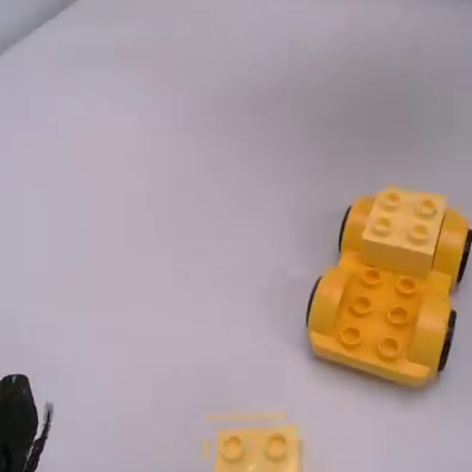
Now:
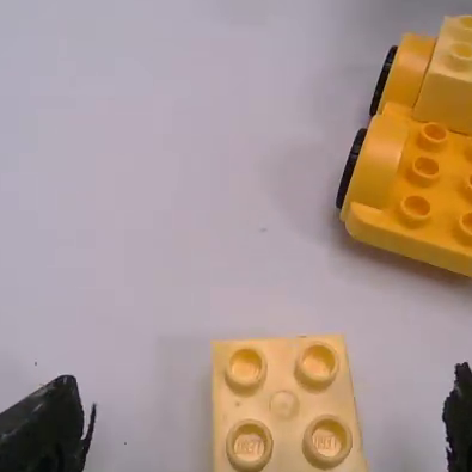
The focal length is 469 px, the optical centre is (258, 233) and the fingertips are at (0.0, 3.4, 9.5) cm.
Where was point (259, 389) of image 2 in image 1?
[241, 462]
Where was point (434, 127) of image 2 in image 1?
[372, 271]
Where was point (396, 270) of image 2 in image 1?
[349, 374]
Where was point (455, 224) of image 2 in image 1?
[376, 346]
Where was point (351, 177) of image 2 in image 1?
[310, 313]
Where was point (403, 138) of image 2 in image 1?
[343, 285]
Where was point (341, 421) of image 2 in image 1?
out of view
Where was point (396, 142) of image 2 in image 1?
[338, 289]
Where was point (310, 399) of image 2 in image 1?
[269, 469]
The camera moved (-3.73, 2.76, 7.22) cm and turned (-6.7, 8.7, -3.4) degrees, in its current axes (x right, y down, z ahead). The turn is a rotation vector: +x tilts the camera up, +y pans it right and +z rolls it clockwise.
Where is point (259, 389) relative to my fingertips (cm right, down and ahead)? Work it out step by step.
Match in image 1: (241, 462)
Lens distortion: small
Corrected for the turn = (241, 462) rotated by (6.7, -8.7, 3.4) degrees = (160, 398)
Parallax in x = 160 - 259 = -99 px
Pixels from centre = 160 - 258 = -98 px
Depth = (focal length * move right - pixels from centre * move ahead) / parallax = (469 * (-3.73) - (-98) * 7.22) / (-99) = (-1749.37 - (-707.56)) / (-99) = -1041.81 / (-99) = 10.5 cm
Right of the camera = (x - centre x) * depth / focal length = (259 - 258) * 10.5 / 469 = 0.0 cm
Down from the camera = (y - centre y) * depth / focal length = (389 - 233) * 10.5 / 469 = 3.5 cm
From the fingertips = (right, down, depth) - fingertips = (0.0, 3.5, 10.5) - (0.0, 3.4, 9.5) = (0.0, 0.1, 1.0) cm
If I closed now, would that point be between the fingertips? maybe
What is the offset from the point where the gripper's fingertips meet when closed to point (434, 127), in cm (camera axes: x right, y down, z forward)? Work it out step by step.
Match in image 1: (372, 271)
Lens distortion: small
Corrected for the turn = (372, 271) rotated by (6.7, -8.7, 3.4) degrees = (298, 220)
Parallax in x = 298 - 434 = -136 px
Pixels from centre = 298 - 258 = 40 px
Depth = (focal length * move right - pixels from centre * move ahead) / parallax = (469 * (-3.73) - 40 * 7.22) / (-136) = (-1749.37 - 288.8) / (-136) = -2038.17 / (-136) = 15.0 cm
Right of the camera = (x - centre x) * depth / focal length = (434 - 258) * 15.0 / 469 = 5.6 cm
Down from the camera = (y - centre y) * depth / focal length = (127 - 233) * 15.0 / 469 = -3.4 cm
From the fingertips = (right, down, depth) - fingertips = (5.6, -3.4, 15.0) - (0.0, 3.4, 9.5) = (5.6, -6.8, 5.5) cm
If I closed now, would that point be between the fingertips? no
